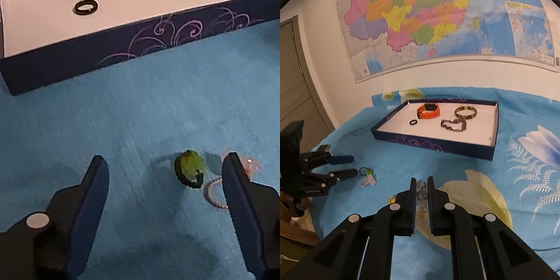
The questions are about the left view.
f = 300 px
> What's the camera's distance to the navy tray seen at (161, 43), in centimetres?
About 21.3 centimetres.
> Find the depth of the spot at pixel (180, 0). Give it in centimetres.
The spot at pixel (180, 0) sits about 26.3 centimetres away.
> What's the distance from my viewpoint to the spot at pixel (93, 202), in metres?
Roughly 0.103 metres.
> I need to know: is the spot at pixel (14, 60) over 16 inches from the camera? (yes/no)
no
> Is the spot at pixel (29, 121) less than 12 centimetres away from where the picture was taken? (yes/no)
no
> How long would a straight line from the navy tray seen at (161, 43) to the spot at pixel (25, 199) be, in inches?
I get 5.6 inches.
